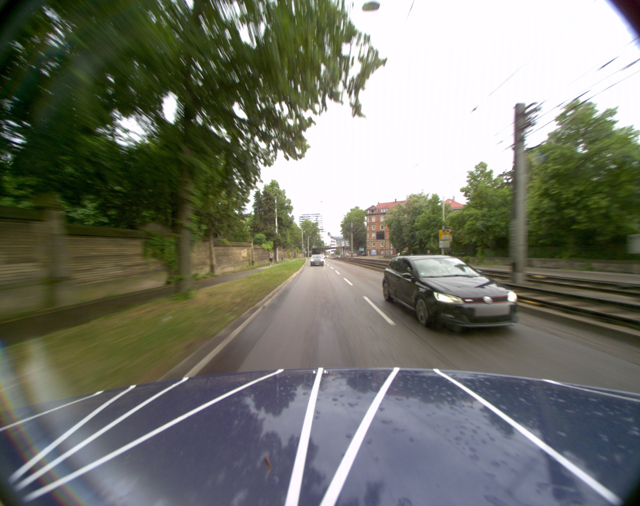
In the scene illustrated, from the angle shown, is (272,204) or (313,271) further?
(272,204)

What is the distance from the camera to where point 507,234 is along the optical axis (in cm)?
2623

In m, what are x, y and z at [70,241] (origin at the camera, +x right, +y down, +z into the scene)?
(-7.48, -0.42, 6.70)

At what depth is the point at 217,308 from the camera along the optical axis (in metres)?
6.18

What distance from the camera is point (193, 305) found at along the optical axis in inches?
257

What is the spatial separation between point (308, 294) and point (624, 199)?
24.6m

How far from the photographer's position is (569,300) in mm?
6509

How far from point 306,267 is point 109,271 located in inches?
740

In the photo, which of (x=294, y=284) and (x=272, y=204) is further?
(x=272, y=204)

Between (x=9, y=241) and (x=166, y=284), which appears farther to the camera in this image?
(x=166, y=284)

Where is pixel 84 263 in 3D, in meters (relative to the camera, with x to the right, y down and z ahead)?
(-7.45, 0.24, 7.07)

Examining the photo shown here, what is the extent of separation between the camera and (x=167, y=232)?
11.4m

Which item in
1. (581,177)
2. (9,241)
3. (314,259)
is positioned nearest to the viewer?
(9,241)

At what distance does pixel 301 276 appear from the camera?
16821mm

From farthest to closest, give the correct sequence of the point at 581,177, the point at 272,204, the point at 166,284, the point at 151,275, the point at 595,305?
the point at 272,204, the point at 581,177, the point at 166,284, the point at 151,275, the point at 595,305

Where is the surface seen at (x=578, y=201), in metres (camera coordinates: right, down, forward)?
(19.17, -4.03, 16.76)

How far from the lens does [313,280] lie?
13.9m

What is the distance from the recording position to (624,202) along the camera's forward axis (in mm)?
16753

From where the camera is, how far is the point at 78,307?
670 centimetres

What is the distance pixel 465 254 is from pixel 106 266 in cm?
4420

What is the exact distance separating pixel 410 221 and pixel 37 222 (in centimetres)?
4751

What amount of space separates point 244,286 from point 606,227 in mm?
25439

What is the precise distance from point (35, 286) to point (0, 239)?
135cm
